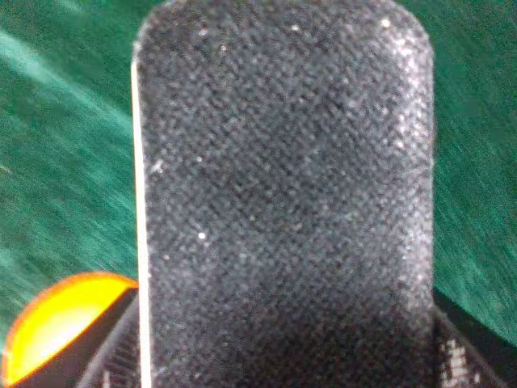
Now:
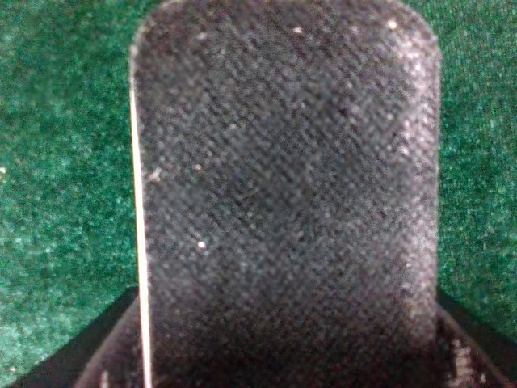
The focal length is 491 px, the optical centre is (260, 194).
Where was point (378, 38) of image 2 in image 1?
moved
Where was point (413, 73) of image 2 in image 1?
moved
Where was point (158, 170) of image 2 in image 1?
moved
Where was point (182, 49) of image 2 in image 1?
moved
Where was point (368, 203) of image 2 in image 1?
moved
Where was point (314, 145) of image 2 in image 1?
moved
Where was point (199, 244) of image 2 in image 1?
moved
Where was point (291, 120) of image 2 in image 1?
moved
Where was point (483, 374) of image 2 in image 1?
on the gripper
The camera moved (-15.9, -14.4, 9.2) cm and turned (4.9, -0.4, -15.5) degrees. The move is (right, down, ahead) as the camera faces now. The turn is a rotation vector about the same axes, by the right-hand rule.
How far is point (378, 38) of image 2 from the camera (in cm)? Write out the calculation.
Match in image 1: it moved, so can't triangulate
Depth by eye ≈ 7.5 cm
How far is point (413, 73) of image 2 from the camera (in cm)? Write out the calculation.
Match in image 1: it moved, so can't triangulate
Depth by eye ≈ 7.6 cm
